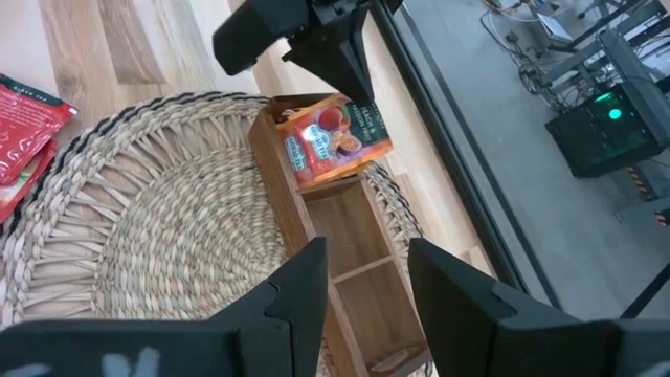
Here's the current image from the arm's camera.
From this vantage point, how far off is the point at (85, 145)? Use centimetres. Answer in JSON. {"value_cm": 26.7}
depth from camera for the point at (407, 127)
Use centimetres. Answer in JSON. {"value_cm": 46.3}
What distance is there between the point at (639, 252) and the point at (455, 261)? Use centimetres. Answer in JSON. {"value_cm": 309.6}
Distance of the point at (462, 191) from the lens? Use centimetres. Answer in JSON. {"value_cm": 45.4}
